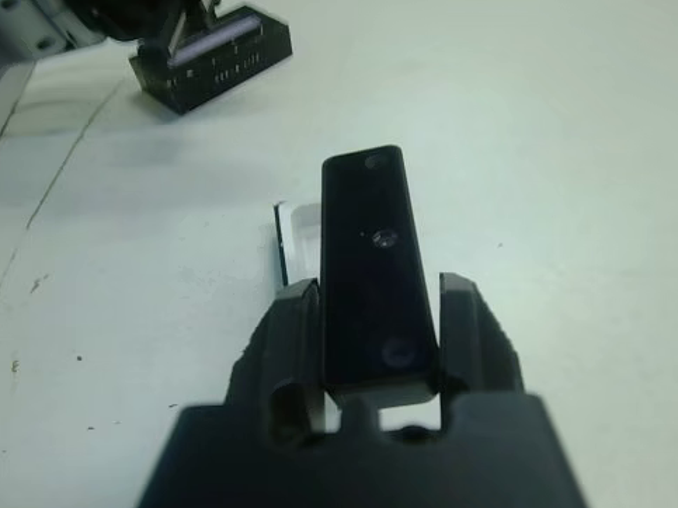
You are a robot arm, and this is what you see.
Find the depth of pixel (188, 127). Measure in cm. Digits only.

33.2

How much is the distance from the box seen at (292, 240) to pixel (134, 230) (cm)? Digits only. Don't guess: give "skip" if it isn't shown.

10.9

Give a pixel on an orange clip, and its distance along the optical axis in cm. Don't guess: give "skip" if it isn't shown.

skip

